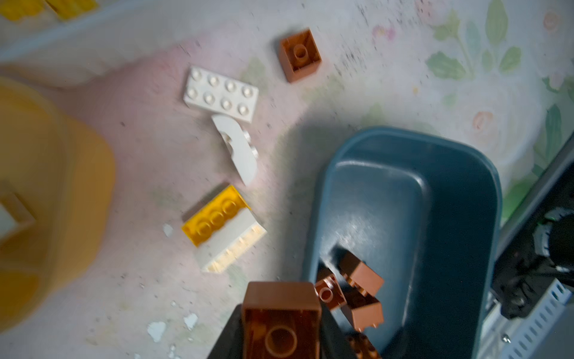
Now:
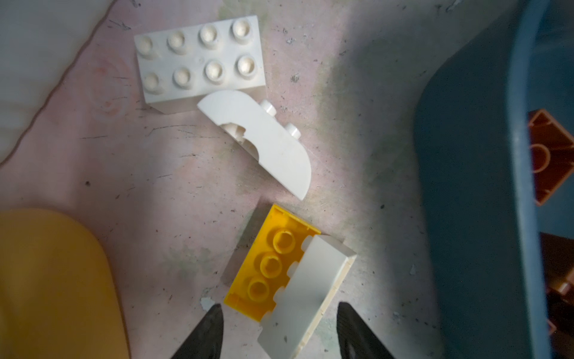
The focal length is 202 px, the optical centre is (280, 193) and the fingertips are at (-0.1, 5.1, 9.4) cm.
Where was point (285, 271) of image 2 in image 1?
[223, 224]
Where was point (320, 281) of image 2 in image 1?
[239, 232]
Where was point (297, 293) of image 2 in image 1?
[225, 235]
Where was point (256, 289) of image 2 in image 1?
[202, 228]
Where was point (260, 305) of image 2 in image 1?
[201, 237]
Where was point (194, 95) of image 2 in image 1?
[211, 110]
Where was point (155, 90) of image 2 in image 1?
[192, 97]
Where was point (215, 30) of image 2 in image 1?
[234, 85]
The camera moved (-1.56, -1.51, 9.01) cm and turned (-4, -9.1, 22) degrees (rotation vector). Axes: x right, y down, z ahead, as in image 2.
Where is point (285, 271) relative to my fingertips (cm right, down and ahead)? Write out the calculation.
Match in image 1: (223, 224)
Lens distortion: small
Corrected for the turn = (223, 224) rotated by (4, 9.1, -22) degrees = (268, 222)
Parallax in y = 222 - 271 = -49 px
Pixels from centre = 222 - 193 = 29 px
Depth = (focal length · move down - pixels from centre · move ahead) / parallax = (202 · (-1.51) - 29 · 9.01) / (-49) = (-305.02 - 261.29) / (-49) = -566.31 / (-49) = 11.6 cm
Right of the camera ≈ 0.3 cm
Down from the camera ≈ 4.2 cm
From the fingertips = (right, down, depth) - fingertips = (0.3, 4.2, 11.6) - (-0.1, 5.1, 9.4) = (0.4, -0.9, 2.2) cm
If I closed now, would that point be between the fingertips? no
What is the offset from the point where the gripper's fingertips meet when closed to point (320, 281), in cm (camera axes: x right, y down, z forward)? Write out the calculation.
Match in image 1: (239, 232)
Lens distortion: small
Corrected for the turn = (239, 232) rotated by (4, 9.1, -22) degrees = (286, 224)
Parallax in y = 224 - 281 = -57 px
Pixels from centre = 224 - 193 = 31 px
Depth = (focal length · move down - pixels from centre · move ahead) / parallax = (202 · (-1.51) - 31 · 9.01) / (-57) = (-305.02 - 279.31) / (-57) = -584.33 / (-57) = 10.3 cm
Right of the camera ≈ 2.0 cm
Down from the camera ≈ 4.1 cm
From the fingertips = (right, down, depth) - fingertips = (2.0, 4.1, 10.3) - (-0.1, 5.1, 9.4) = (2.1, -1.0, 0.9) cm
If I closed now, would that point be between the fingertips? maybe
